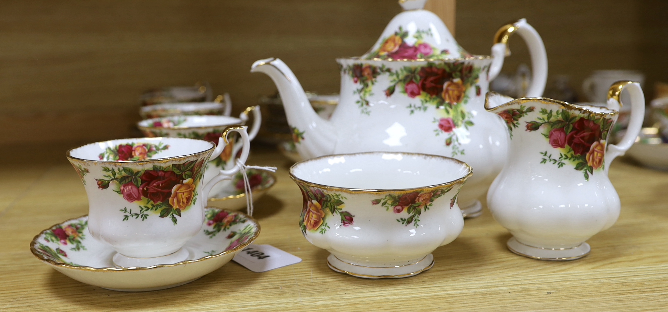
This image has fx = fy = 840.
[request] Give me a length estimate for the sugar bowl foot at (379, 270). No need to be exact.
[reply] 6 cm.
[request] What's the distance from my viewpoint to the sugar bowl foot at (379, 270)? No need to be exact.
[reply] 49 cm.
[request] Determine whether the teacup at (148, 193) is narrower than 19 cm. Yes or no?
[reply] Yes.
[request] So how far is the sugar bowl foot at (379, 270) from the paper auction tag at (264, 258)? No need to be exact.
[reply] 8 cm.
